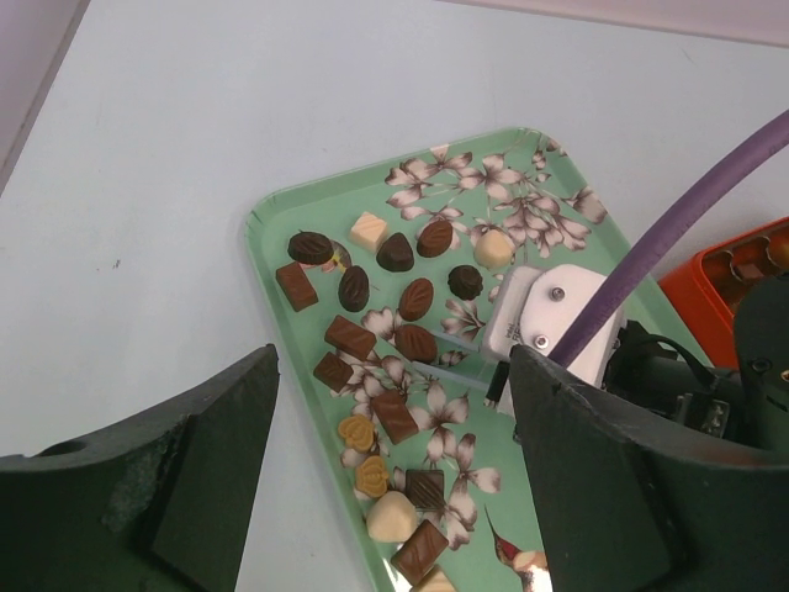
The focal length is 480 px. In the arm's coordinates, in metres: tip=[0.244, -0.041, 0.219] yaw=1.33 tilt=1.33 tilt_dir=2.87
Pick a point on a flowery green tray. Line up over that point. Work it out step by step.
Flowery green tray: at (508, 179)
Going straight down, the gripper lands at: (364, 451)
Gap right in the picture ≈ 0.129 m
Gap up in the picture ≈ 0.250 m
Picture right, in the arm's axes = (cos(yaw), sin(yaw)) = (cos(1.33), sin(1.33)) = (0.238, 0.971)
Picture up, in the arm's axes = (-sin(yaw), cos(yaw)) = (-0.971, 0.238)
Move = gap right · picture right + gap up · picture up = 0.129 · (0.238, 0.971) + 0.250 · (-0.971, 0.238) = (-0.212, 0.185) m
Goal = tip + move = (0.244, -0.041) + (-0.212, 0.185) = (0.032, 0.144) m
Length of the move = √((-0.212)² + 0.185²) = 0.281 m
Lined up before the move (within 0.02 m)? 0.281 ≥ 0.02, so no
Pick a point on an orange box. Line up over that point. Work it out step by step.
Orange box: at (705, 289)
Going straight down, the gripper lands at: (364, 451)
Gap right in the picture ≈ 0.258 m
Gap up in the picture ≈ 0.118 m
Picture right, in the arm's axes = (cos(yaw), sin(yaw)) = (cos(1.33), sin(1.33)) = (0.238, 0.971)
Picture up, in the arm's axes = (-sin(yaw), cos(yaw)) = (-0.971, 0.238)
Move = gap right · picture right + gap up · picture up = 0.258 · (0.238, 0.971) + 0.118 · (-0.971, 0.238) = (-0.053, 0.279) m
Goal = tip + move = (0.244, -0.041) + (-0.053, 0.279) = (0.191, 0.238) m
Length of the move = √((-0.053)² + 0.279²) = 0.284 m
Lined up before the move (within 0.02 m)? 0.284 ≥ 0.02, so no
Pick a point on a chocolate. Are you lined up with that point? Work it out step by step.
Chocolate: at (291, 278)
Going straight down, the gripper lands at: (364, 451)
Gap right in the picture ≈ -0.060 m
Gap up in the picture ≈ 0.127 m
Picture right, in the arm's axes = (cos(yaw), sin(yaw)) = (cos(1.33), sin(1.33)) = (0.238, 0.971)
Picture up, in the arm's axes = (-sin(yaw), cos(yaw)) = (-0.971, 0.238)
Move = gap right · picture right + gap up · picture up = -0.060 · (0.238, 0.971) + 0.127 · (-0.971, 0.238) = (-0.138, -0.028) m
Goal = tip + move = (0.244, -0.041) + (-0.138, -0.028) = (0.106, -0.069) m
Length of the move = √((-0.138)² + (-0.028)²) = 0.141 m
Lined up (within 0.02 m)? 0.141 ≥ 0.02, so no
